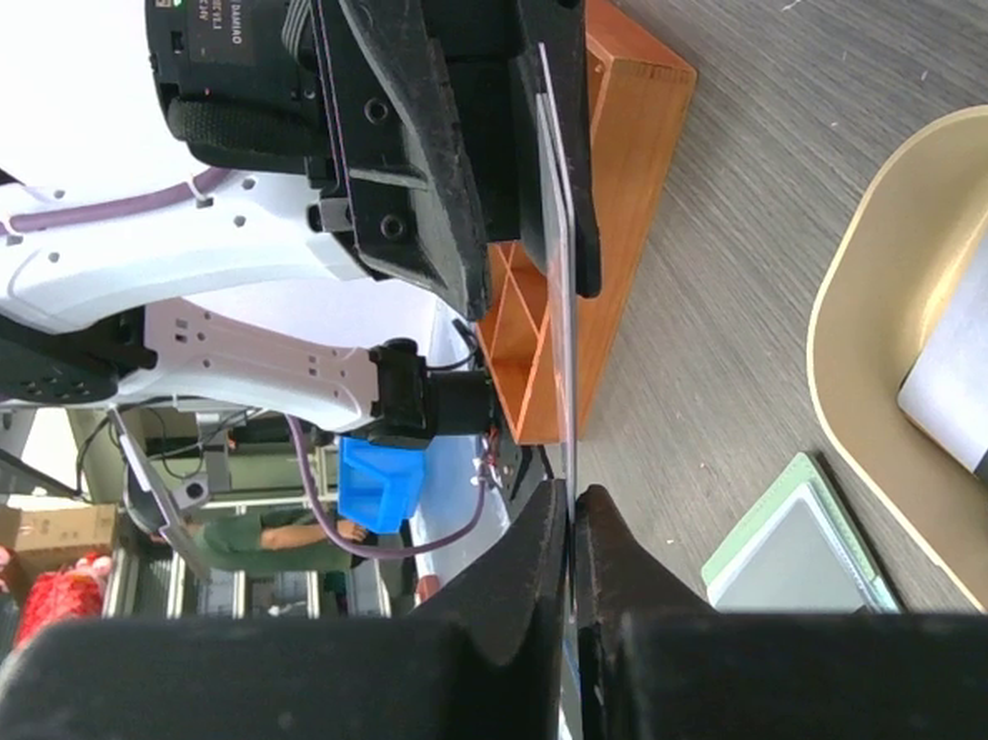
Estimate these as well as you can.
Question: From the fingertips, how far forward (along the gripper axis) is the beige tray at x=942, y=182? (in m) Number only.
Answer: 0.094

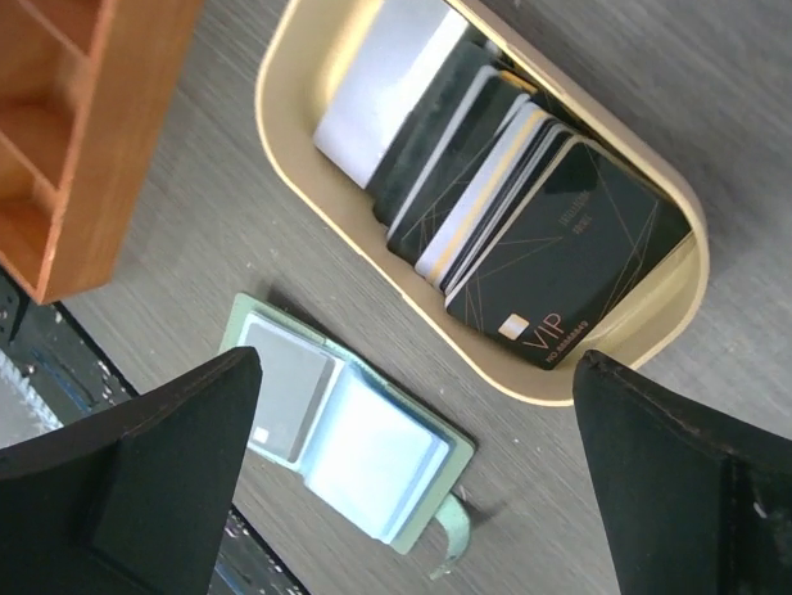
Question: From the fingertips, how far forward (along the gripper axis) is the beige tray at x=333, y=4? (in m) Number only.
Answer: 0.154

